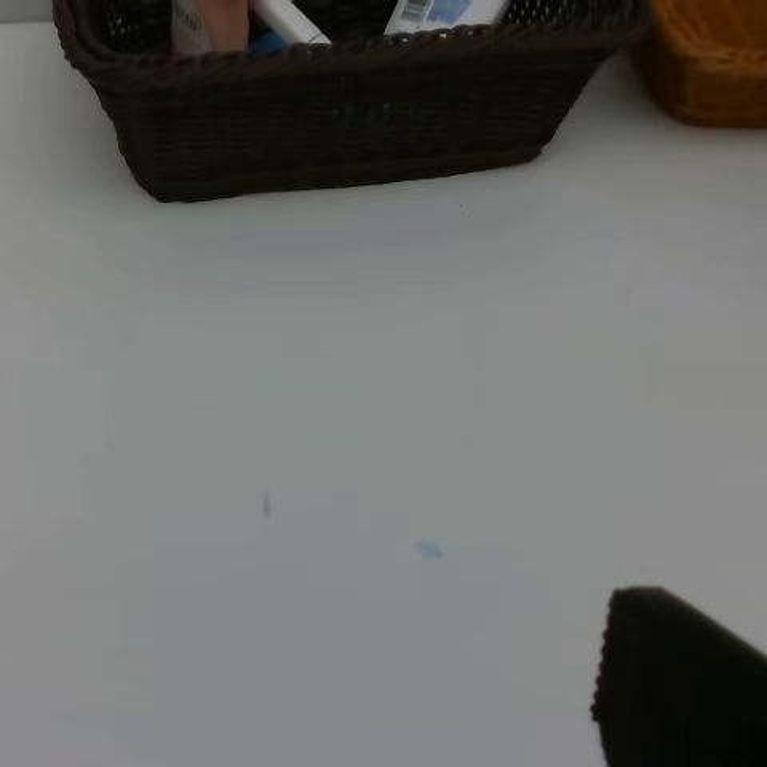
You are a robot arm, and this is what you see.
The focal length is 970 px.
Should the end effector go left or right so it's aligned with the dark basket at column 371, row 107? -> Right.
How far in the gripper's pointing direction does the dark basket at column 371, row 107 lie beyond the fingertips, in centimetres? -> 37.5 cm.
